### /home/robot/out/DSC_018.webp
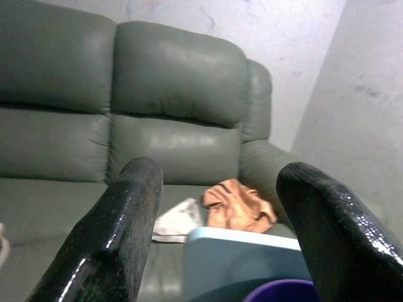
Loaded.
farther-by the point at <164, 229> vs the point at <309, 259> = 61.9 centimetres
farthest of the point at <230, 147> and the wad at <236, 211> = The point at <230, 147>
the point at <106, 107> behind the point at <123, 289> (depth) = 81.6 centimetres
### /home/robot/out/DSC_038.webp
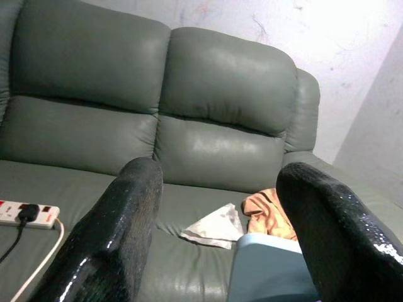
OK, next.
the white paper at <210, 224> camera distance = 72.7 centimetres
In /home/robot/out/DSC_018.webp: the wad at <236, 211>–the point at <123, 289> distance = 77.1 centimetres
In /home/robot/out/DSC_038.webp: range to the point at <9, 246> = 52.7 centimetres
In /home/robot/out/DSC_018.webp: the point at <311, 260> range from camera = 7.9 centimetres
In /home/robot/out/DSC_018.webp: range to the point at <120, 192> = 7.1 centimetres
